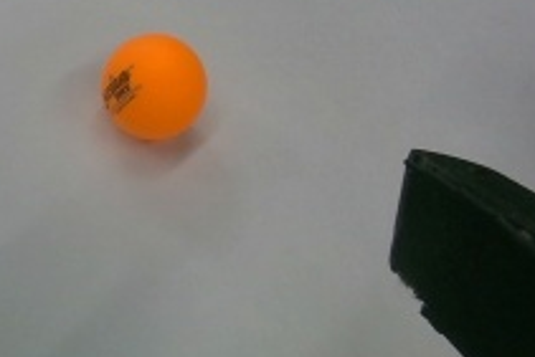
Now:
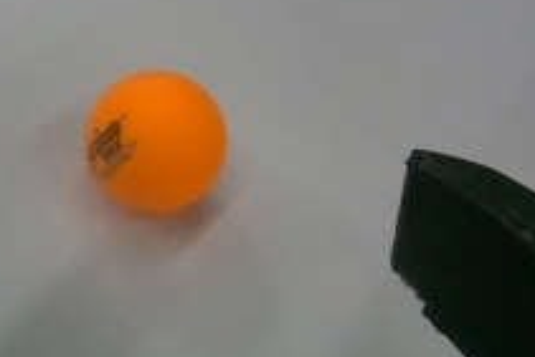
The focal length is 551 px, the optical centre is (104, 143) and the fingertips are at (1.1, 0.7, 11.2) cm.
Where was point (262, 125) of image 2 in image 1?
[239, 80]
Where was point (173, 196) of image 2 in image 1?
[166, 128]
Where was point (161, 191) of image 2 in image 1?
[157, 124]
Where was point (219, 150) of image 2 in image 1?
[201, 96]
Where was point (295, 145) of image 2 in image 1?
[264, 95]
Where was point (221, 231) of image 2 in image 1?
[204, 156]
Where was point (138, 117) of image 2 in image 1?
[141, 69]
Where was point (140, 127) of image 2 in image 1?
[143, 77]
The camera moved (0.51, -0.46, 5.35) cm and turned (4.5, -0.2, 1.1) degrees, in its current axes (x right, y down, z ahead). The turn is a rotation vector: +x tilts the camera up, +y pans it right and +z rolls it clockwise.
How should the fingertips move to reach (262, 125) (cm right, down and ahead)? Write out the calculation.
Same point in image 1: (239, 80)
Lens distortion: small
Without the rotation = (239, 80) rotated by (-4.5, 0.2, -1.1) degrees = (239, 121)
Disparity in x = 239 - 262 = -23 px
Pixels from centre = 239 - 104 = 135 px
Depth = (focal length * move right - pixels from centre * move ahead) / disparity = (551 * 0.51 - 135 * 5.35) / (-23) = (281.01 - 722.25) / (-23) = -441.24 / (-23) = 19.2 cm
Right of the camera = (x - centre x) * depth / focal length = (262 - 104) * 19.2 / 551 = 5.5 cm
Down from the camera = (y - centre y) * depth / focal length = (125 - 143) * 19.2 / 551 = -0.6 cm
From the fingertips = (right, down, depth) - fingertips = (5.5, -0.6, 19.2) - (1.1, 0.7, 11.2) = (4.4, -1.3, 8.0) cm
Between the fingers? no
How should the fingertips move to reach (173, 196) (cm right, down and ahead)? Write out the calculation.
Same point in image 1: (166, 128)
Lens distortion: small
Without the rotation = (166, 128) rotated by (-4.5, 0.2, -1.1) degrees = (168, 170)
Disparity in y = 170 - 196 = -26 px
Pixels from centre = 170 - 143 = 27 px
Depth = (focal length * move down - pixels from centre * move ahead) / disparity = (551 * (-0.46) - 27 * 5.35) / (-26) = (-253.46 - 144.45) / (-26) = -397.91 / (-26) = 15.3 cm
Right of the camera = (x - centre x) * depth / focal length = (173 - 104) * 15.3 / 551 = 1.9 cm
Down from the camera = (y - centre y) * depth / focal length = (196 - 143) * 15.3 / 551 = 1.5 cm
From the fingertips = (right, down, depth) - fingertips = (1.9, 1.5, 15.3) - (1.1, 0.7, 11.2) = (0.8, 0.8, 4.1) cm
Between the fingers? no
